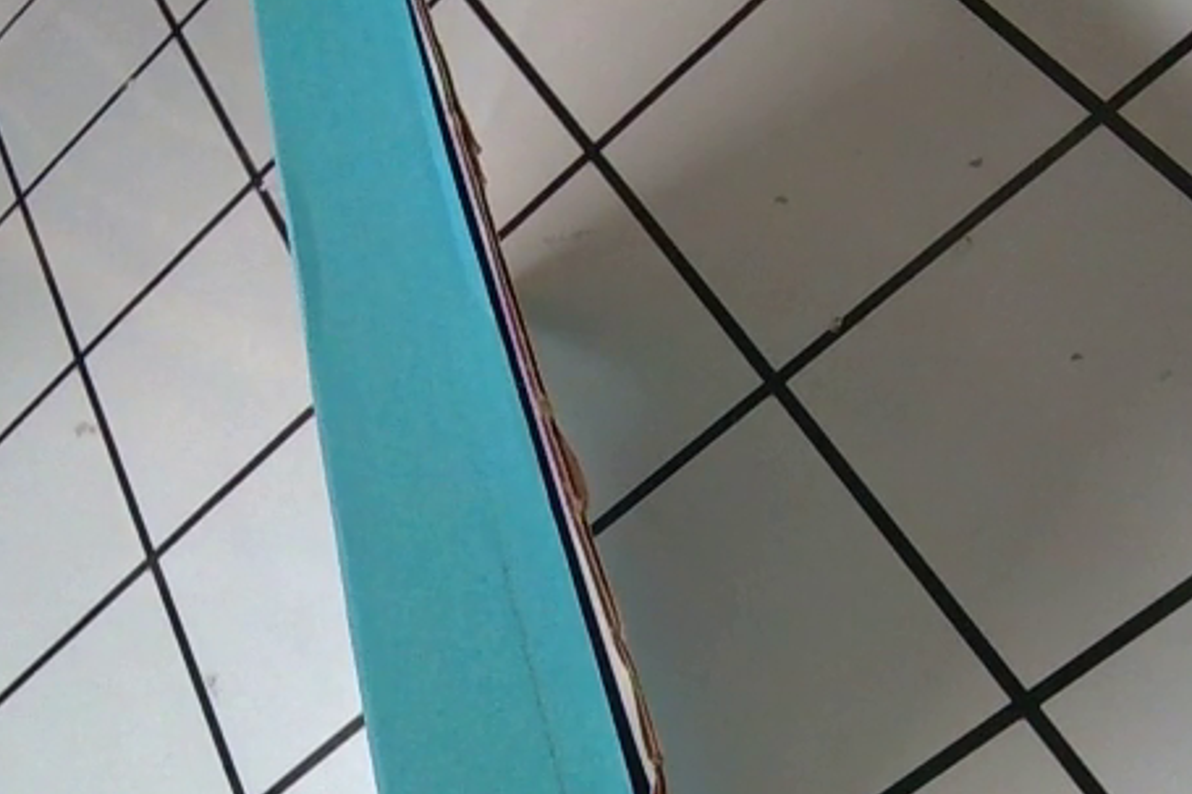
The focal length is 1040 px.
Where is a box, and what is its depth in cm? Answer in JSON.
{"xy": [512, 735], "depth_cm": 10.7}
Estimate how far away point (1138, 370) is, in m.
0.229
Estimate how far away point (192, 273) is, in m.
0.378
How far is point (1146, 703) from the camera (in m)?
0.213
